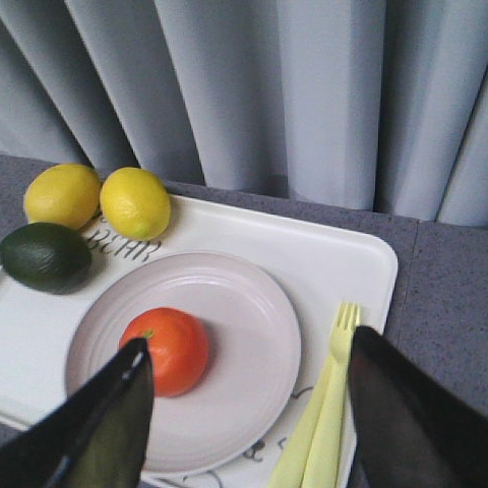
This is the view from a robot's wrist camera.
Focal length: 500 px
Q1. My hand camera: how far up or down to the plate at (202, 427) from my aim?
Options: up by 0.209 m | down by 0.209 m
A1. down by 0.209 m

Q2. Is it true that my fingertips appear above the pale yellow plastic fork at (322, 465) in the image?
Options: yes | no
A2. yes

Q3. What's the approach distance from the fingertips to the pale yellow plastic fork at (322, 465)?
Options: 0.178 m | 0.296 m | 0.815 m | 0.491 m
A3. 0.178 m

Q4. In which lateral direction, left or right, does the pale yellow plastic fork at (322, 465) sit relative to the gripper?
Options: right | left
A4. right

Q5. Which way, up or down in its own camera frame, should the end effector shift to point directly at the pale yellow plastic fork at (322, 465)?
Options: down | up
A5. down

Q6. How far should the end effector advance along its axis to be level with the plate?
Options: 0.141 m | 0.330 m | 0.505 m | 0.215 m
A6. 0.215 m

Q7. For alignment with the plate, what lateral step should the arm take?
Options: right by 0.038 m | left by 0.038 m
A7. left by 0.038 m

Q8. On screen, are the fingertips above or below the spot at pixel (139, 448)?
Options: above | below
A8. above

